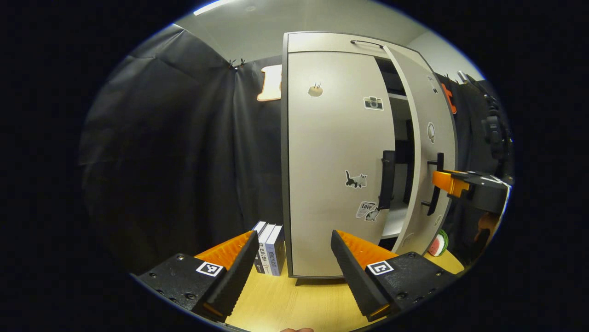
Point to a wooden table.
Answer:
[294, 299]

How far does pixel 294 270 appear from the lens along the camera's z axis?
1.252 feet

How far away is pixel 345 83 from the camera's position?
287mm

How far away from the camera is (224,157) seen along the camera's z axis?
747 mm

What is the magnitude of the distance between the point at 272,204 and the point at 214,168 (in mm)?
385

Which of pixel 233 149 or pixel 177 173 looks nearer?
pixel 177 173

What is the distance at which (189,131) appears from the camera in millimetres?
495

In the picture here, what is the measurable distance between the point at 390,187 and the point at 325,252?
266mm

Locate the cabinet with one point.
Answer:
[317,41]

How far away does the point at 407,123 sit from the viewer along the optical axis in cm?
47.3

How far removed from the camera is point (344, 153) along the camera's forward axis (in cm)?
30.8

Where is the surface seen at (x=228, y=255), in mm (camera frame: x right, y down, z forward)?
(-50, 76, 86)

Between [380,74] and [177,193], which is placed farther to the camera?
[177,193]

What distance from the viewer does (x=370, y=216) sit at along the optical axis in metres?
0.315

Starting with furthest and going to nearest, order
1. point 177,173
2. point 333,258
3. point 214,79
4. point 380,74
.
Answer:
1. point 214,79
2. point 177,173
3. point 333,258
4. point 380,74

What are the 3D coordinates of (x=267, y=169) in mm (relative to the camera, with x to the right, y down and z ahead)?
(-146, 13, 780)

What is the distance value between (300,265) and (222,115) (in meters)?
0.866

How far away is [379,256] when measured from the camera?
0.077m

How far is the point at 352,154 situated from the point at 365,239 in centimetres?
26.2
